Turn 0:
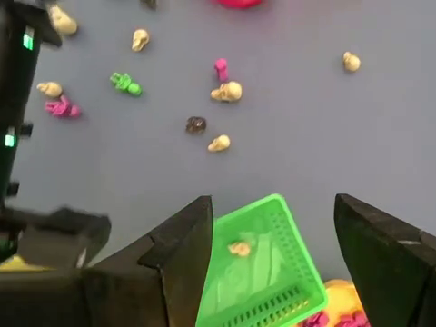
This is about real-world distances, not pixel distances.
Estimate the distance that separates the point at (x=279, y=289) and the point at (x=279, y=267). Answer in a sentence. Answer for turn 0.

That's roughly 2 cm.

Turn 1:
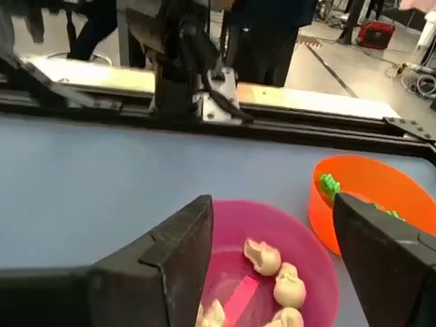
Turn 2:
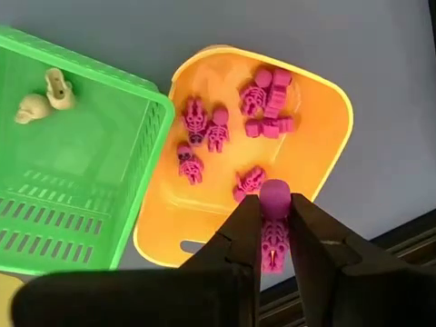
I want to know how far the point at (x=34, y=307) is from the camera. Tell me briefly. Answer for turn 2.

Somewhere near 4 cm.

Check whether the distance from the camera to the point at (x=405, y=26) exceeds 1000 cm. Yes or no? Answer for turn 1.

no

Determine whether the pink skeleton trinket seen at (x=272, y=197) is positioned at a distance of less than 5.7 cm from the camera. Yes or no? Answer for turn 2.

no

